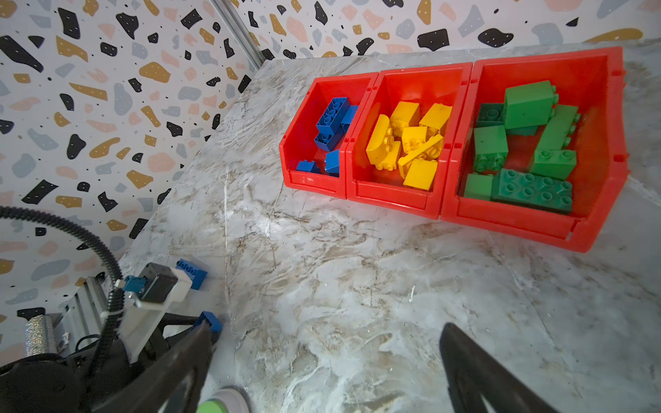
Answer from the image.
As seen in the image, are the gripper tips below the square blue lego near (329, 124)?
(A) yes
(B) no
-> A
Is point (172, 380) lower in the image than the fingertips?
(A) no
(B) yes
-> B
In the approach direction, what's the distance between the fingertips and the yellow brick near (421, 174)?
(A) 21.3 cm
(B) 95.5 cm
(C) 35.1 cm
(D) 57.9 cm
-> A
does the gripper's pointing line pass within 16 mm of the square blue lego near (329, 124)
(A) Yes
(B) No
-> B
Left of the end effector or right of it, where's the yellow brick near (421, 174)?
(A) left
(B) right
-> B
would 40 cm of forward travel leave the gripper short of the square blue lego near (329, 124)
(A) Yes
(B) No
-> B
